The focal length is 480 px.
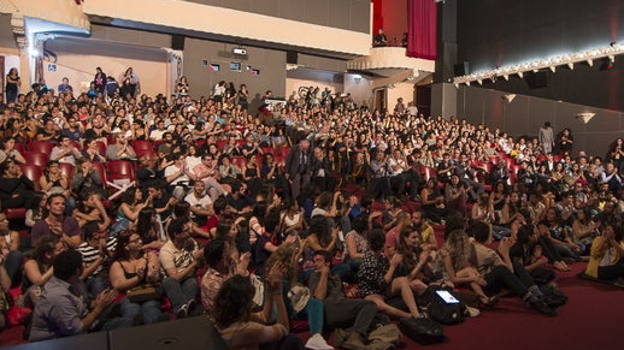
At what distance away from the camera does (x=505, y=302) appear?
14.9ft

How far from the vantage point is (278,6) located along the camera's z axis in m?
16.4

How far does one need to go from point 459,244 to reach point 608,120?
10.8 metres

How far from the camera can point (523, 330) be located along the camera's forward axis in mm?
3794

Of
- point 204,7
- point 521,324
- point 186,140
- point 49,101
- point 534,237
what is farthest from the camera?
point 204,7

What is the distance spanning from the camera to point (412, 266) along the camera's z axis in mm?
4405

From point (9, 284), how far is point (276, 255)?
84.8 inches

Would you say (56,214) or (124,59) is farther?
(124,59)

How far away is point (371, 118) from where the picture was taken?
563 inches

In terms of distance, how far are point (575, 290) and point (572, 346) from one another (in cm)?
175

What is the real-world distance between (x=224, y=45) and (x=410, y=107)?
6.84 m

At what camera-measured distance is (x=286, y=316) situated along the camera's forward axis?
10.0ft

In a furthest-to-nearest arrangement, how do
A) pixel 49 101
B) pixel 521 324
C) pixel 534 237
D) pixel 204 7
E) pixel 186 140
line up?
pixel 204 7 → pixel 49 101 → pixel 186 140 → pixel 534 237 → pixel 521 324

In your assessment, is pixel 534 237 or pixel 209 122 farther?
pixel 209 122

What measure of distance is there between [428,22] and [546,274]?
15127 millimetres

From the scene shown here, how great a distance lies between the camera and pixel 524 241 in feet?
16.7

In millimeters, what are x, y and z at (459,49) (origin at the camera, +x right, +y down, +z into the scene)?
(5782, -4898, 18262)

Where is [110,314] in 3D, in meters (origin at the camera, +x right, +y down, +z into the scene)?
(-1.40, 0.97, 3.51)

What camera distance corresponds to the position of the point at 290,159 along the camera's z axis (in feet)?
26.5

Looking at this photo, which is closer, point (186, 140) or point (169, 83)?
point (186, 140)

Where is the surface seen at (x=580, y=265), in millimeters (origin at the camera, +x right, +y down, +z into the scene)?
(3488, 1172, 6085)

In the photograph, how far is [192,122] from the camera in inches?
411

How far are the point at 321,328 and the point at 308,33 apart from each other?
572 inches
